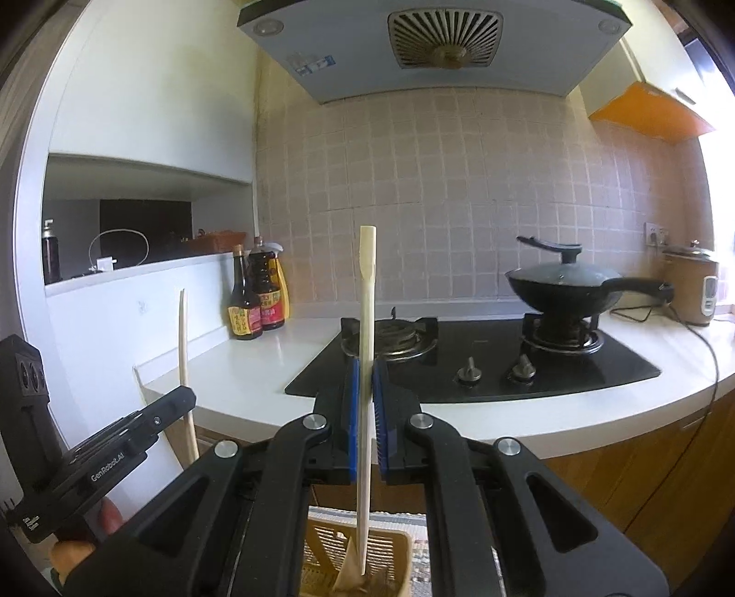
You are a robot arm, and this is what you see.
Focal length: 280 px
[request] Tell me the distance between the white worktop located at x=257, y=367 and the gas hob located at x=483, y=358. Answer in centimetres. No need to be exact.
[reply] Approximately 47 centimetres
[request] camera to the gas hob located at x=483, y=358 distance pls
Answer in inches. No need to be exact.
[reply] Approximately 21 inches
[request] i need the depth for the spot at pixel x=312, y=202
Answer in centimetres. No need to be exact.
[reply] Approximately 90 centimetres
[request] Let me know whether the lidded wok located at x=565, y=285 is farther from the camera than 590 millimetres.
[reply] No
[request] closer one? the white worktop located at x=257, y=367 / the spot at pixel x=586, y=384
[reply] The spot at pixel x=586, y=384
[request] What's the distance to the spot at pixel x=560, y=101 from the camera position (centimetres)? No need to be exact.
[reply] Approximately 62 centimetres
